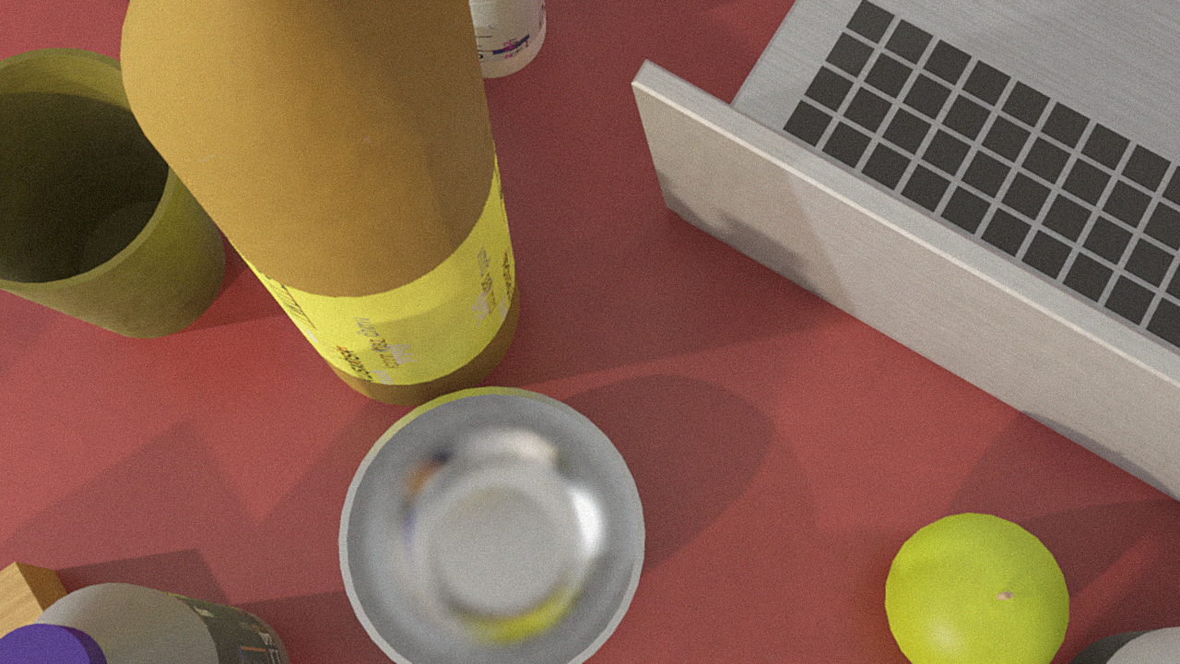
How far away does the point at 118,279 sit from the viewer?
0.448 meters

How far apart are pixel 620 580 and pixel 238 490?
0.161 m

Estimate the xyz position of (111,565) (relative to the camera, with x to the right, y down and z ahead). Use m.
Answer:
(-0.192, 0.094, 0.518)

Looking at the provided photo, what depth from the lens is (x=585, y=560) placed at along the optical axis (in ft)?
1.680

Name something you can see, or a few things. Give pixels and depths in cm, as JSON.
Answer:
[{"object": "cup", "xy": [96, 202], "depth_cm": 54.1}]

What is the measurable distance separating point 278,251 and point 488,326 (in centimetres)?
14.3

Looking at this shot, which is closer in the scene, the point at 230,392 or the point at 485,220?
the point at 485,220

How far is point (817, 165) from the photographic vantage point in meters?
0.351

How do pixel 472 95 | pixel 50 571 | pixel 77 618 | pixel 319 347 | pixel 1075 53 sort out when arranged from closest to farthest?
1. pixel 472 95
2. pixel 77 618
3. pixel 319 347
4. pixel 50 571
5. pixel 1075 53

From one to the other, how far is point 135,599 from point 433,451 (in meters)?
0.152

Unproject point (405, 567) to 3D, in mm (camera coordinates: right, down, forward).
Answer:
(-73, 93, 510)

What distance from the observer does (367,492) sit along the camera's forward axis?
500 mm

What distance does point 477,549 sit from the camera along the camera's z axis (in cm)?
51.6

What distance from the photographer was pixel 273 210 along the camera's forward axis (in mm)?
316

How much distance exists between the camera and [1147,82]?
56.2 cm

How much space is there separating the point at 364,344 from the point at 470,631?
134 millimetres

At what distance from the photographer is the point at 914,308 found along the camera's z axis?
0.447 meters

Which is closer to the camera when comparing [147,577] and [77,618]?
[77,618]
